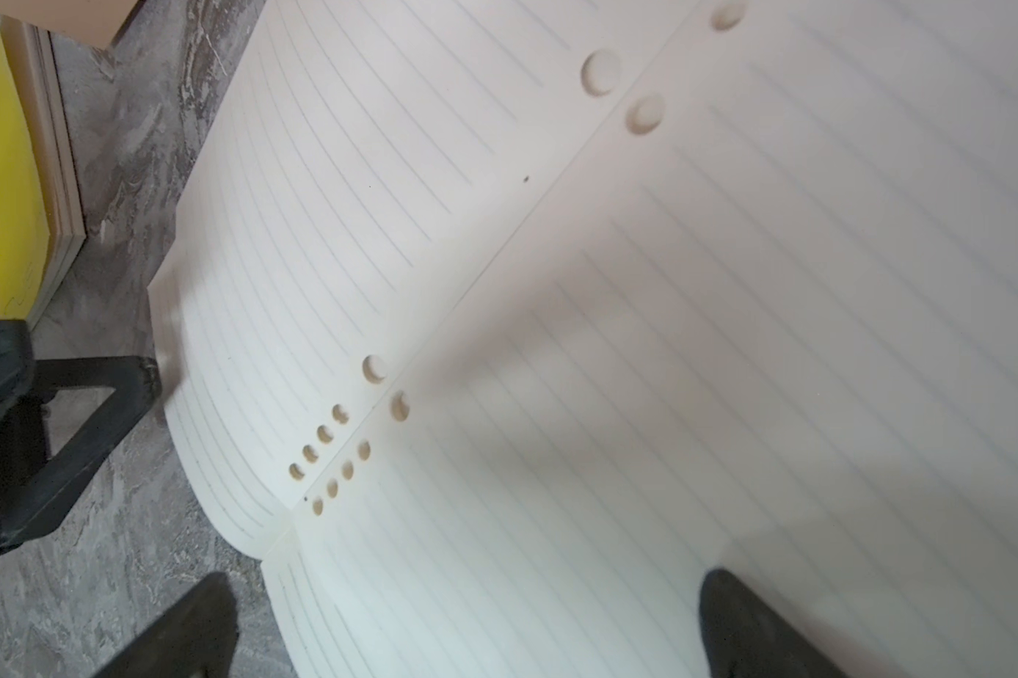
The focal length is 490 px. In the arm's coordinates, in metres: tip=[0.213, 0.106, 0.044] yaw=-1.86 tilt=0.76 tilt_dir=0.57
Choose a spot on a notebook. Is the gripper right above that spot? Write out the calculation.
Notebook: at (689, 245)
Where the gripper would land: (550, 543)
Offset right in the image ≈ 0.032 m
Offset up in the image ≈ 0.065 m
Image right, in the arm's axes = (cos(yaw), sin(yaw)) = (cos(-1.86), sin(-1.86)) = (-0.285, -0.958)
Image up, in the arm's axes = (-sin(yaw), cos(yaw)) = (0.958, -0.285)
Move = offset right · image right + offset up · image up = 0.032 · (-0.285, -0.958) + 0.065 · (0.958, -0.285) = (0.053, -0.049) m
Goal = tip + move = (0.213, 0.106) + (0.053, -0.049) = (0.266, 0.057) m
Length of the move = √(0.053² + (-0.049)²) = 0.072 m
Lined up (within 0.02 m)? 0.072 ≥ 0.02, so no
